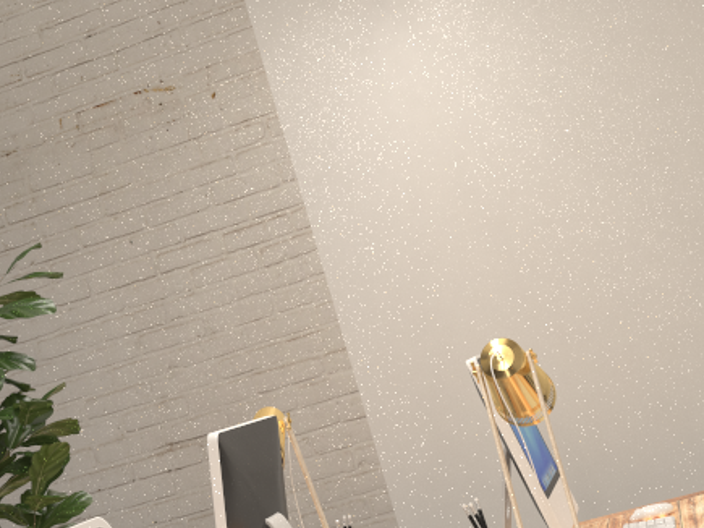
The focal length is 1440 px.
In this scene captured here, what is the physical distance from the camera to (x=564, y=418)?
4333 mm

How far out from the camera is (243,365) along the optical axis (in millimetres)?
4535

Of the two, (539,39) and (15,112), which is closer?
(539,39)

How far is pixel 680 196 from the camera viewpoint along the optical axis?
14.1 feet

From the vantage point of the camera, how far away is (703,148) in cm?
427

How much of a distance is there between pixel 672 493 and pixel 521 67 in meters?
1.33

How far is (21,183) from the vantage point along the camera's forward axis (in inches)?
185

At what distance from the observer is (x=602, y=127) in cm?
433

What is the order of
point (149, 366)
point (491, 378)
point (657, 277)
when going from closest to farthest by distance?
1. point (491, 378)
2. point (657, 277)
3. point (149, 366)

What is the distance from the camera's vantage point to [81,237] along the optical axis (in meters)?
4.65

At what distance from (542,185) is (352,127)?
24.3 inches

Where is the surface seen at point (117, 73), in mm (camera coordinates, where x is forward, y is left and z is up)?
(4642, 768, 623)

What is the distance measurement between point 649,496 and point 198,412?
1.40 metres

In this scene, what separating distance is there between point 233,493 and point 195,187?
182 cm

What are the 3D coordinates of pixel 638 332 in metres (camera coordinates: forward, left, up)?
(4.30, -0.84, -0.20)

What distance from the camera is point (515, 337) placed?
437cm

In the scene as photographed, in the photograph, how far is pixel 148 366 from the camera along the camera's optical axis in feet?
15.1

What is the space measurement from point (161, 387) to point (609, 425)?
1.40 m

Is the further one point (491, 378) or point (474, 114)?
point (474, 114)

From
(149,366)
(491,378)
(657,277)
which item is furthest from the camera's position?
(149,366)

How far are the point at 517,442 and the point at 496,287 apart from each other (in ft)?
4.53

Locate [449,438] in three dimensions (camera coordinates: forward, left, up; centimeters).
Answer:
(440, -29, -52)

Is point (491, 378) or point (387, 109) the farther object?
point (387, 109)
